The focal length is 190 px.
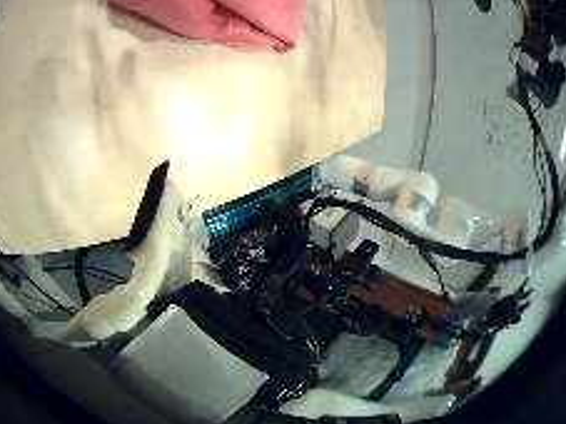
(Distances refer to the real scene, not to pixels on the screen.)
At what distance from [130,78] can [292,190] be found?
0.45 m

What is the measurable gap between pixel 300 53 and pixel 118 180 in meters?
0.37

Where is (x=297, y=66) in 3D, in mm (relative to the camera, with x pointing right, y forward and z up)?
(33, 276, 262)

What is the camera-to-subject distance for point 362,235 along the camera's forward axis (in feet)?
5.52

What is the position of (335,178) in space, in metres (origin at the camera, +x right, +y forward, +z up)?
(0.143, 0.516, 0.085)

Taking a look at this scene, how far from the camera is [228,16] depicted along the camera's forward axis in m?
0.13

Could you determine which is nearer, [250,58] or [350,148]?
[250,58]

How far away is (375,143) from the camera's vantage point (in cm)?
118.3

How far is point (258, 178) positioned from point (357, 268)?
0.23 metres

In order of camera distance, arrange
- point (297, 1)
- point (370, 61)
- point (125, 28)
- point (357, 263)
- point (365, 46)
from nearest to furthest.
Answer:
point (125, 28) → point (297, 1) → point (357, 263) → point (365, 46) → point (370, 61)

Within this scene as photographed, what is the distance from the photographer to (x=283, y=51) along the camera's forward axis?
22.6cm

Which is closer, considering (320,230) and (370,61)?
(370,61)

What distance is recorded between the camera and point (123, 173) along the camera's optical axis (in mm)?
197

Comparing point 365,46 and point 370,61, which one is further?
point 370,61

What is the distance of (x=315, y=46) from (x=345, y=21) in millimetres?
159

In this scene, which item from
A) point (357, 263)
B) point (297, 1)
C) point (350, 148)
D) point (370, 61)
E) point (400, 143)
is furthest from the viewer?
point (350, 148)

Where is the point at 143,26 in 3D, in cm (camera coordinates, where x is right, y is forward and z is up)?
(-16.6, 10.4, 18.6)

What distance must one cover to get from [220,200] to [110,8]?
0.32 meters

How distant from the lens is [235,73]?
0.704 ft

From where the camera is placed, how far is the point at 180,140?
8.82 inches

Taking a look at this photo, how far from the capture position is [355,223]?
60.68 inches

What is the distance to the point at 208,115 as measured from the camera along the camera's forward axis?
8.98 inches

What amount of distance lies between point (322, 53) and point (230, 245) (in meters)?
0.50
